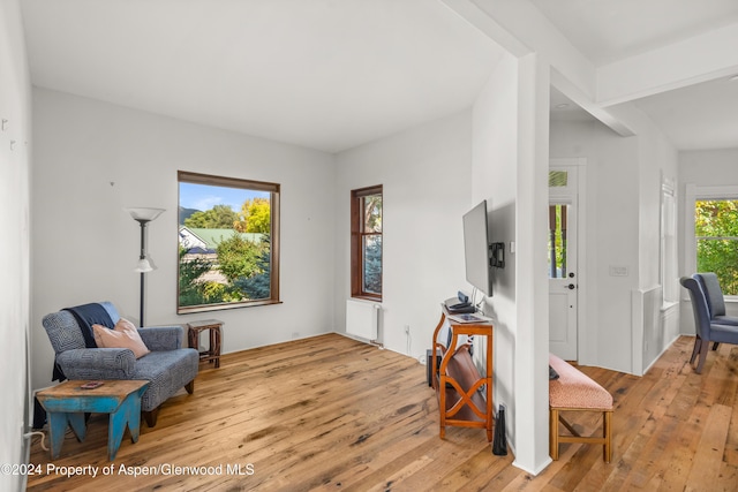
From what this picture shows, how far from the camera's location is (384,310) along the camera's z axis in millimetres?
4617

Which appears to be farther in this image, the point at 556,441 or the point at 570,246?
the point at 570,246

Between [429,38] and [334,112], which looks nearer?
[429,38]

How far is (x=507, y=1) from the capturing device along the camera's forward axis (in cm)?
198

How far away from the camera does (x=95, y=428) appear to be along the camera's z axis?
8.72 feet

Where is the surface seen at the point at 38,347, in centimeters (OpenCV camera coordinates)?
(-285, 88, 320)

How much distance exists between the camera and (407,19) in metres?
2.23

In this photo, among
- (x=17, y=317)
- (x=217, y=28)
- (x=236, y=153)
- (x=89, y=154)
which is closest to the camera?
(x=17, y=317)

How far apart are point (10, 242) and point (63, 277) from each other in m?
2.01

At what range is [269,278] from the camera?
4.87 meters

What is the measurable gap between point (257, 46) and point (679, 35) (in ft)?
9.09

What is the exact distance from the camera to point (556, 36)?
92.5 inches

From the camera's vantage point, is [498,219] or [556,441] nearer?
[556,441]

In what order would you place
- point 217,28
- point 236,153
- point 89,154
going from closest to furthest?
point 217,28
point 89,154
point 236,153

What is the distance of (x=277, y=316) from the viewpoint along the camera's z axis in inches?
189

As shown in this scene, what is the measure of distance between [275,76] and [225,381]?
2780 millimetres

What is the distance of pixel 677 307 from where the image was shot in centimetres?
503

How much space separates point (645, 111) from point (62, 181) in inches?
218

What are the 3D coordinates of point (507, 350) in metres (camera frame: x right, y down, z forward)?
(0.94, 0.71, 2.51)

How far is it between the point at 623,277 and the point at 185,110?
15.5 ft

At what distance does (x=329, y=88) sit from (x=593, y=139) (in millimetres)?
2776

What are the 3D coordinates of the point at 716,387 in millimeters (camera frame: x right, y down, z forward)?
(3158, 1288, 3365)

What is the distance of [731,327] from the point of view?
3760mm
